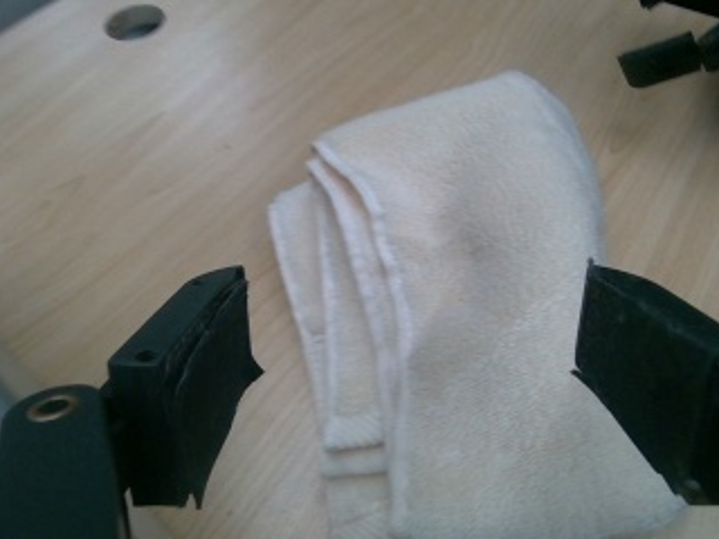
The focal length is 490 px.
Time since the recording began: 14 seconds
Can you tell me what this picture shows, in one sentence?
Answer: A folded cream-coloured towel lies on a light wood-grain table, with the dark jaws of a gripper on either side of it.
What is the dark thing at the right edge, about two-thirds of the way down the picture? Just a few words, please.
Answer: A black gripper finger
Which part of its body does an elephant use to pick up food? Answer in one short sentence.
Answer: An elephant picks up food with its trunk.
What is the depth separation between the spot at (636, 335) and the towel near (472, 304), the farther of the two in mm? A rough figure will do.
Answer: 111 mm.
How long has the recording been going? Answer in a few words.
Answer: 14 seconds
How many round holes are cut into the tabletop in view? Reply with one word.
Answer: One
